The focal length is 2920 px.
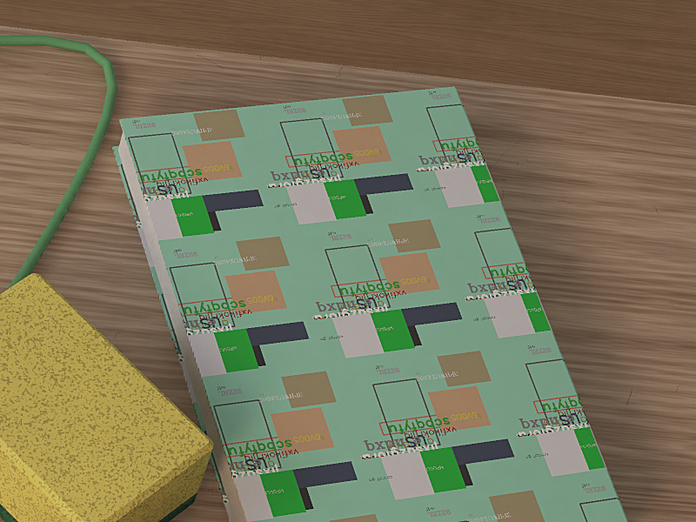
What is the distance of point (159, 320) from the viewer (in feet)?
3.403

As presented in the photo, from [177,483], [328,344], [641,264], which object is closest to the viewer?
[177,483]

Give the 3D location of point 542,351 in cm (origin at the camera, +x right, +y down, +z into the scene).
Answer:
(7.0, 3.3, 104.5)

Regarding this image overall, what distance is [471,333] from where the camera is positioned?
1043mm

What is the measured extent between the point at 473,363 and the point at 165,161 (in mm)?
134

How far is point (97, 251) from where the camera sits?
3.441 ft

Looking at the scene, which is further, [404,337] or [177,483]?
[404,337]

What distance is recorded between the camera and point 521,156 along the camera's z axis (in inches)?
44.13

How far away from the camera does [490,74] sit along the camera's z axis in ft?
7.534

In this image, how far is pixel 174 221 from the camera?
1043 millimetres

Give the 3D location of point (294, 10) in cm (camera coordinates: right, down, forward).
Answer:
(-4.2, -19.6, 228.9)

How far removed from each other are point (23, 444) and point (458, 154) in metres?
0.227

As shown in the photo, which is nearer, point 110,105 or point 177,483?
point 177,483

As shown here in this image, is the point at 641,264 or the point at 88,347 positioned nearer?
the point at 88,347

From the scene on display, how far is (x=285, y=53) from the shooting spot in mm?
2261

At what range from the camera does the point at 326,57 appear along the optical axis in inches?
89.29

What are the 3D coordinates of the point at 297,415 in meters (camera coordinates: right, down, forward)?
(-0.017, 0.053, 1.005)

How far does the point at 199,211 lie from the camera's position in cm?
104.8

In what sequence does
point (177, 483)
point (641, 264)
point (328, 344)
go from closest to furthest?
point (177, 483)
point (328, 344)
point (641, 264)

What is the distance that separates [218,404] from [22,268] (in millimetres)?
91

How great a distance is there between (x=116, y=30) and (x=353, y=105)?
45.78 inches

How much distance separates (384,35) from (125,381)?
4.408ft

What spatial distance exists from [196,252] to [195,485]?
9.6cm
